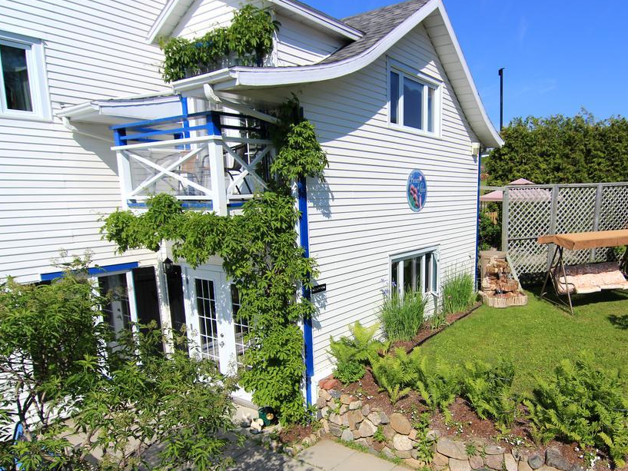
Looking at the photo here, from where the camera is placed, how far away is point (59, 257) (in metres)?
6.78

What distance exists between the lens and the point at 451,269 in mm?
9985

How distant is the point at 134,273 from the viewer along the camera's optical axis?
7.84m

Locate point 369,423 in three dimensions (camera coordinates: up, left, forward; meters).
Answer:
(-2.57, -0.76, 5.43)

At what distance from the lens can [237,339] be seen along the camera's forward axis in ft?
21.2

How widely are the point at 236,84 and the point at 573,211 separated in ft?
34.7

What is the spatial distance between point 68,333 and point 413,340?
247 inches

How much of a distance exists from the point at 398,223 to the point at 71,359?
6165 millimetres

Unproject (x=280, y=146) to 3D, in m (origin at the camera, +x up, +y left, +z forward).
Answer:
(1.25, 0.45, 5.72)

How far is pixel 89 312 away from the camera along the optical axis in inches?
116

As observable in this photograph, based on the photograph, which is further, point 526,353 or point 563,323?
point 563,323

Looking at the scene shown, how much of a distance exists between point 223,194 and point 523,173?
48.9 feet

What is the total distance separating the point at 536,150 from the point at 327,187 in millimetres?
13263

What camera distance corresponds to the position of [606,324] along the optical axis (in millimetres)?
8043

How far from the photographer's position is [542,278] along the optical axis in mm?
11769

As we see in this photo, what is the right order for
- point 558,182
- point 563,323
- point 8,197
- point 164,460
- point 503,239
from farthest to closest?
point 558,182, point 503,239, point 563,323, point 8,197, point 164,460

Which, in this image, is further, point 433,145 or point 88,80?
point 433,145

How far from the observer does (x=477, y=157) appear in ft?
35.2

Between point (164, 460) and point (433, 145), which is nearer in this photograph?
point (164, 460)

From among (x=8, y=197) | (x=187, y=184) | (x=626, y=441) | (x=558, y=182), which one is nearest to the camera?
(x=626, y=441)

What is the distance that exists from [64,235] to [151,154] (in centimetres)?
193

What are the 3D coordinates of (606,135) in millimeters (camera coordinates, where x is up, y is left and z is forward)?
(3800, -11137, 14733)

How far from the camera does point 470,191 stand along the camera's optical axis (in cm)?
1064
